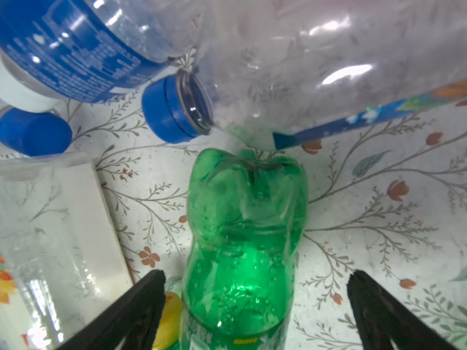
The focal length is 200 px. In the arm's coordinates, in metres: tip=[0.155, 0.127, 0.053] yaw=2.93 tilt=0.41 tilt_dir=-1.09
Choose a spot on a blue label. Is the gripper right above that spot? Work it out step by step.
Blue label: at (53, 35)
Spot straight below the gripper: (273, 238)
Error right in the picture ≈ -0.083 m
Error up in the picture ≈ 0.105 m
Picture right, in the arm's axes = (cos(yaw), sin(yaw)) = (cos(2.93), sin(2.93)) = (-0.978, 0.210)
Picture up, in the arm's axes = (-sin(yaw), cos(yaw)) = (-0.210, -0.978)
Move = error right × picture right + error up × picture up = -0.083 × (-0.978, 0.210) + 0.105 × (-0.210, -0.978) = (0.059, -0.120) m
Target = tip + move = (0.155, 0.127) + (0.059, -0.120) = (0.214, 0.007) m
Length of the move = √(0.059² + (-0.120)²) = 0.134 m
Lined up (within 0.02 m)? 0.134 ≥ 0.02, so no
